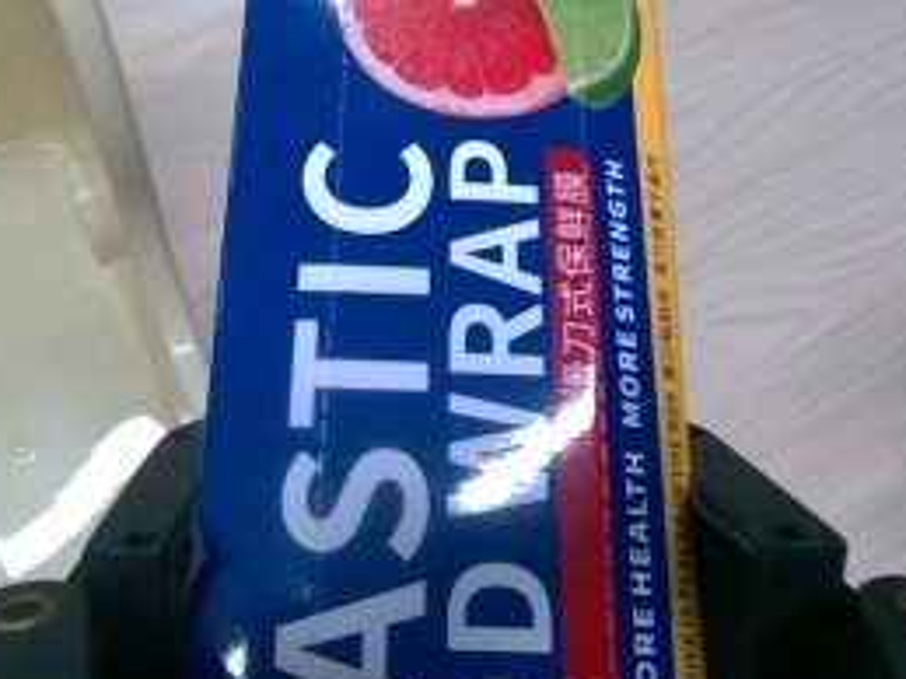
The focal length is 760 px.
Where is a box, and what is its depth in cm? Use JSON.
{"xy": [439, 404], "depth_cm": 8.5}
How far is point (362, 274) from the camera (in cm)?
8.9
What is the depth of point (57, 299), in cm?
35.4
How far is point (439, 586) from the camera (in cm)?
7.9
